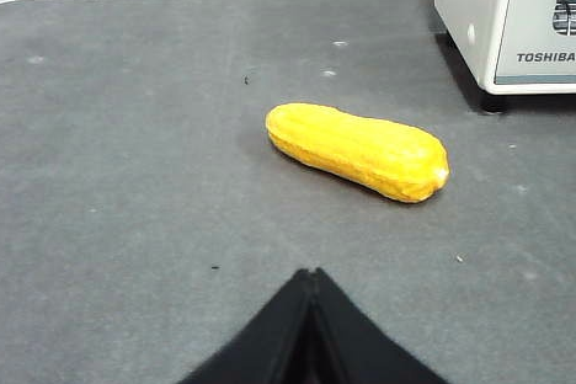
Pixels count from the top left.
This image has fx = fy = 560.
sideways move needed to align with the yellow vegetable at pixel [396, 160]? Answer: right: 50 mm
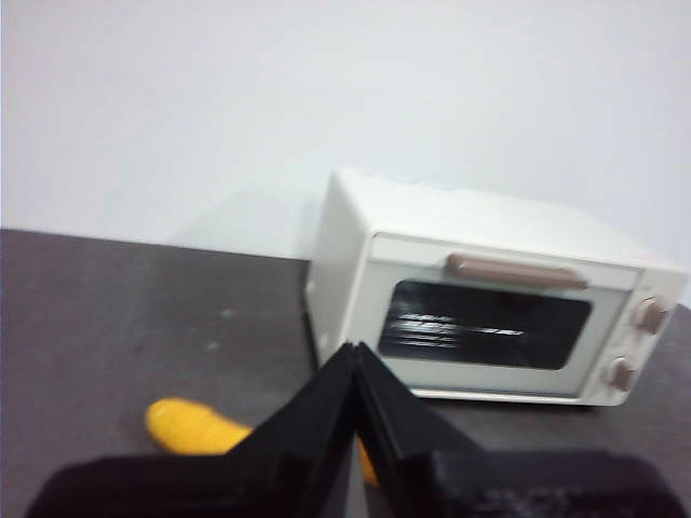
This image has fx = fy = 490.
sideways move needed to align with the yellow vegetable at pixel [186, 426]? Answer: left: 136 mm
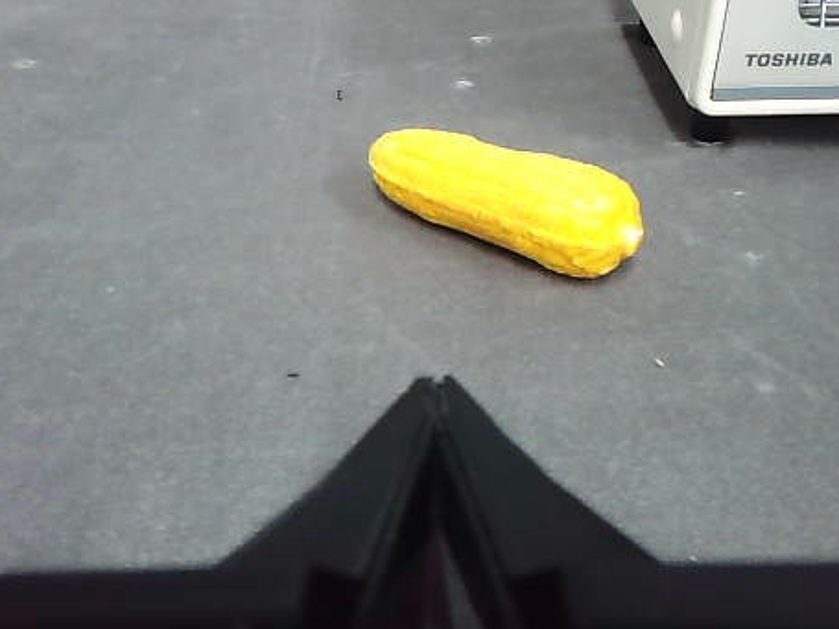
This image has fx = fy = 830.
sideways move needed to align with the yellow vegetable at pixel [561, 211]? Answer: right: 49 mm
